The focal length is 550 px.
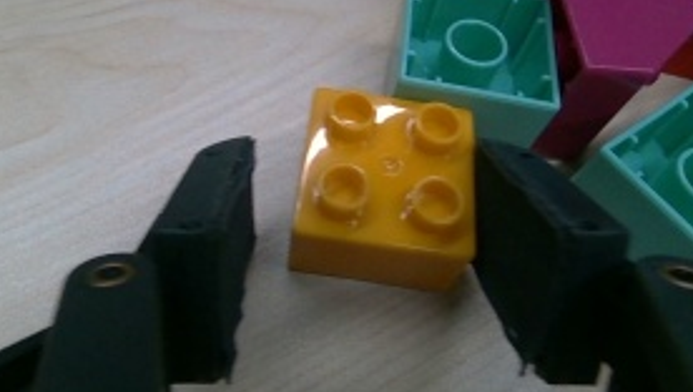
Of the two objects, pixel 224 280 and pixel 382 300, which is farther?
pixel 382 300

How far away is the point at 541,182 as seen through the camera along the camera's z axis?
0.08 m

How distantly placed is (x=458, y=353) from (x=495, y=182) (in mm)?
40

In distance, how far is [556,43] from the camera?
0.11 metres

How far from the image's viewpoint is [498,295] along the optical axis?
84 mm

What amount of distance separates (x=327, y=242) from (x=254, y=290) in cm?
2.7

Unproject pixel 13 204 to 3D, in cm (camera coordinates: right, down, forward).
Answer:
(-7.0, 0.2, 11.0)

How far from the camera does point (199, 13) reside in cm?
13.9

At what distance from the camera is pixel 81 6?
13.6 centimetres

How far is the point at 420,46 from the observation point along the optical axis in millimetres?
128

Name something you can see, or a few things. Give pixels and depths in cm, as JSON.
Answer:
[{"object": "orange brick", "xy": [387, 187], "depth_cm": 8.9}]

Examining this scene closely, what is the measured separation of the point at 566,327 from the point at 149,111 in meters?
0.10

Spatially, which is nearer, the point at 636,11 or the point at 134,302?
the point at 134,302

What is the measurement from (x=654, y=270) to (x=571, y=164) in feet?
0.20

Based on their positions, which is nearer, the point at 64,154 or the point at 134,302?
the point at 134,302

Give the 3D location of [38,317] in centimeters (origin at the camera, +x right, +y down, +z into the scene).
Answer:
(-5.8, 2.3, 10.1)

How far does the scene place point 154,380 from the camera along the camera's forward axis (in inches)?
2.01

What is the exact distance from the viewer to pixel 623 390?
0.07 meters
